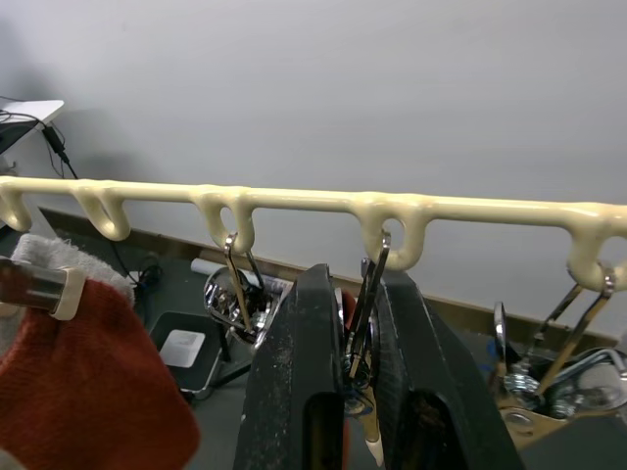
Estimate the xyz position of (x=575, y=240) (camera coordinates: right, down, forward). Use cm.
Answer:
(5.6, 0.2, 8.2)

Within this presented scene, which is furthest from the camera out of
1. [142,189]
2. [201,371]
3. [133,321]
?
[201,371]

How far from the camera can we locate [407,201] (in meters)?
0.082

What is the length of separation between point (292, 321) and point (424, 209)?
3.6 cm

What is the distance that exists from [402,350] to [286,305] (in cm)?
2.5

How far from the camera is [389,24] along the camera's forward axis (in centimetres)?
67.8

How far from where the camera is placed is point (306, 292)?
0.080 metres

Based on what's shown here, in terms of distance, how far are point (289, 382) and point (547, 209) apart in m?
0.062

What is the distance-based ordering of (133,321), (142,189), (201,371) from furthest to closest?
(201,371)
(133,321)
(142,189)

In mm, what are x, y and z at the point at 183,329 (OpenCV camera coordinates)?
(-342, 254, 991)

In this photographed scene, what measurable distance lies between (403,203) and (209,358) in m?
0.950

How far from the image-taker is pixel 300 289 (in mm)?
81

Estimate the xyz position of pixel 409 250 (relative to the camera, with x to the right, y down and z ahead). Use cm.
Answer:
(2.1, 0.4, 8.3)

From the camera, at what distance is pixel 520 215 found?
3.09 inches

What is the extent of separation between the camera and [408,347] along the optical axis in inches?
2.63

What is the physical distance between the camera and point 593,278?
84 mm

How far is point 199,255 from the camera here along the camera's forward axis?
1214mm

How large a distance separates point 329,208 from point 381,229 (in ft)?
0.045

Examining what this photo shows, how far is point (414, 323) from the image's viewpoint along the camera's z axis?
0.072 meters

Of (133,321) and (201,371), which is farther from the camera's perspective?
(201,371)

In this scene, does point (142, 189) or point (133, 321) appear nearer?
point (142, 189)
